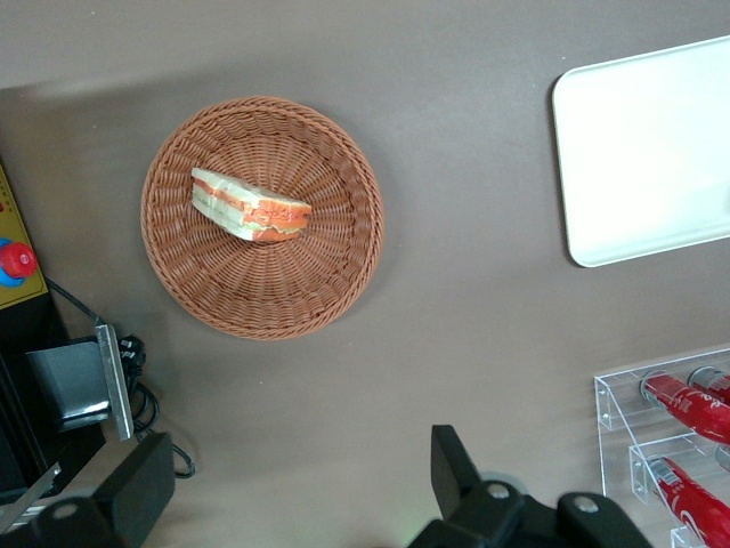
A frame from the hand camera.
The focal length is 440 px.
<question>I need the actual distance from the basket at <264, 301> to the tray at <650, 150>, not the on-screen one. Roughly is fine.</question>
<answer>56 centimetres.</answer>
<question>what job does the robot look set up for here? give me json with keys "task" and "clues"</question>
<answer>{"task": "probably moving food or drinks, maybe onto the empty tray", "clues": ["sandwich in a basket", "empty white tray", "red bottles in a clear rack"]}</answer>
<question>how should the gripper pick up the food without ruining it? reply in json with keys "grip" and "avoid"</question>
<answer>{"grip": "close gently on the sides and lift slowly", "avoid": "squeezing hard, since the bread is soft and the filling could come out"}</answer>
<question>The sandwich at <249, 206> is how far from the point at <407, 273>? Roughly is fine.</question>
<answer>25 centimetres.</answer>
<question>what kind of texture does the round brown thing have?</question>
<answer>woven, wicker-like</answer>
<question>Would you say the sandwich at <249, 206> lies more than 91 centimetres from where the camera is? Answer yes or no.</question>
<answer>No.</answer>
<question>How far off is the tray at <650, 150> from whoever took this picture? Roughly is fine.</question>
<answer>60 centimetres.</answer>
